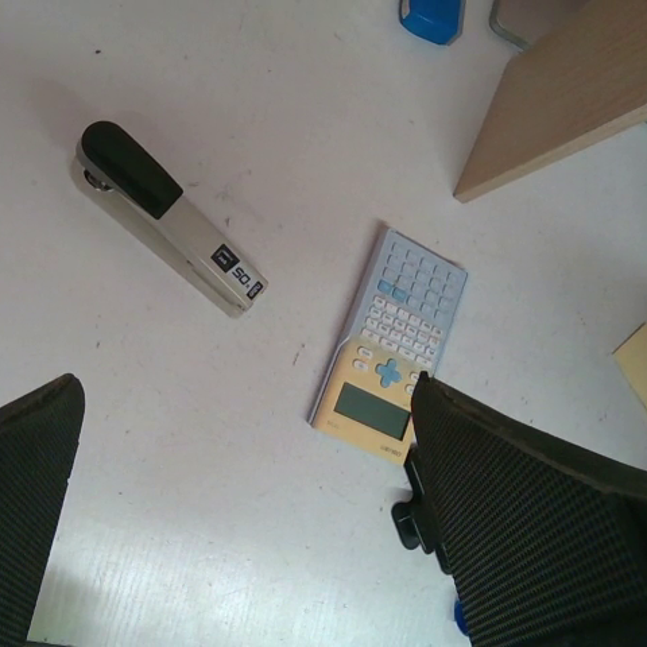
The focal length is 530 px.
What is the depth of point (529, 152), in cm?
36.7
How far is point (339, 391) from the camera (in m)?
0.376
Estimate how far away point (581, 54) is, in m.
0.367
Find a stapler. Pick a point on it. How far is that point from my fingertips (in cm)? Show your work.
Where the fingertips would meet: at (246, 386), depth ≈ 14.9 cm
Stapler: at (169, 217), depth ≈ 32.0 cm
Ahead = object depth − fingertip depth = 32.0 − 14.9 = 17.1 cm
Right of the fingertips ≈ -4.9 cm
Down from the fingertips ≈ -8.2 cm
Total distance = √(ahead² + right² + down²) = √(17.1² + (-4.9)² + (-8.2)²) = 19.6 cm
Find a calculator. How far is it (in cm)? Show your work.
Position in the image: (390, 348)
Edges: (353, 443), (429, 250)
Apparent span = √((429 − 353)² + (443 − 250)²) = 207 px
Actual span ≈ 15.8 cm
Depth = focal length × actual span ÷ apparent span = 530 × 15.8 ÷ 207 = 40.5 cm
